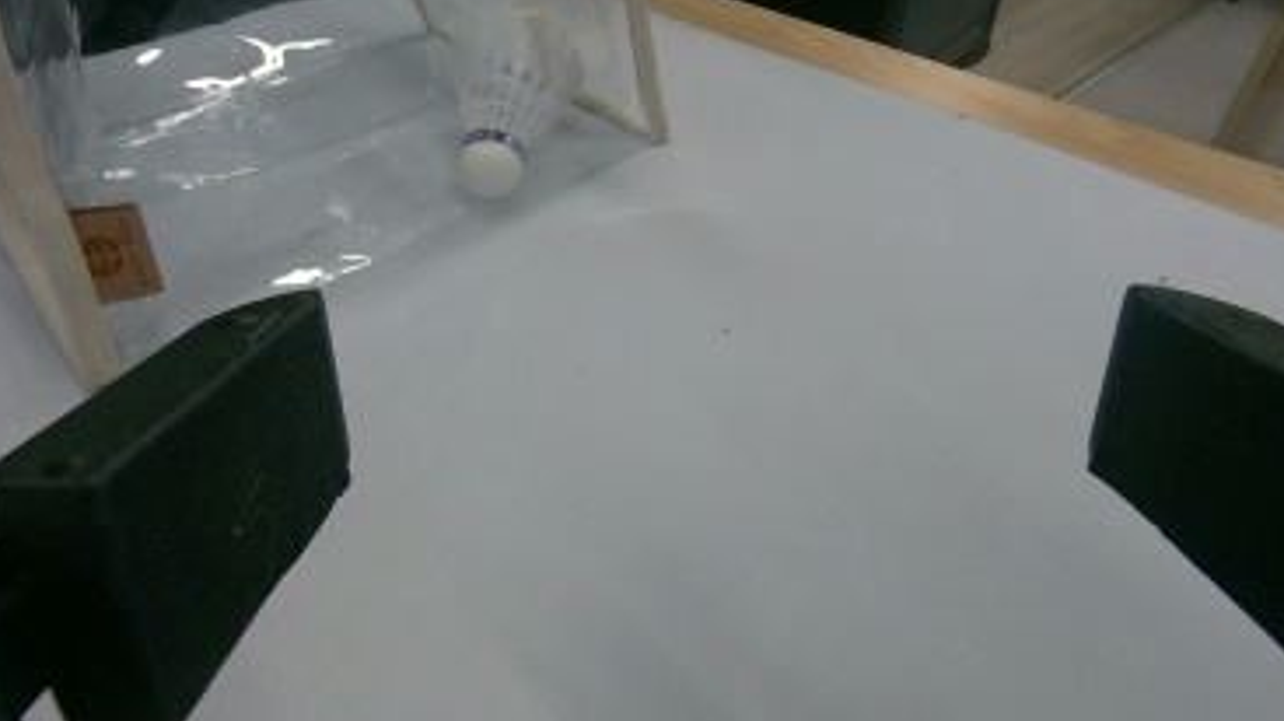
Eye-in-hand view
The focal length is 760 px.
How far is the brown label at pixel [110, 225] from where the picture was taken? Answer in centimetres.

The estimated depth of the brown label at pixel [110, 225] from the camera is 22.6 cm.

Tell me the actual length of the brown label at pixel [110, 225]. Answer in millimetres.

The true length of the brown label at pixel [110, 225], not its pixel size, is 28 mm.

